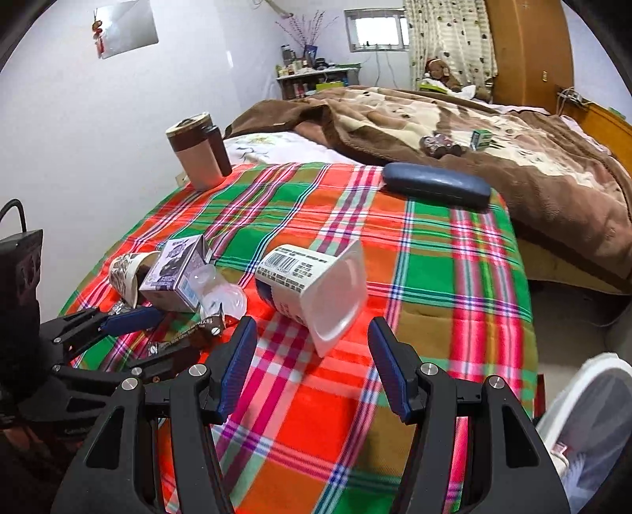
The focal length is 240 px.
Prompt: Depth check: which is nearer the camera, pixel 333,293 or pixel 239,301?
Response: Pixel 333,293

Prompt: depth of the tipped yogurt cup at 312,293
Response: 13.0cm

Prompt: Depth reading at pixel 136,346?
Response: 18.4cm

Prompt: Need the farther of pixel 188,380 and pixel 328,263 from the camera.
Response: Pixel 328,263

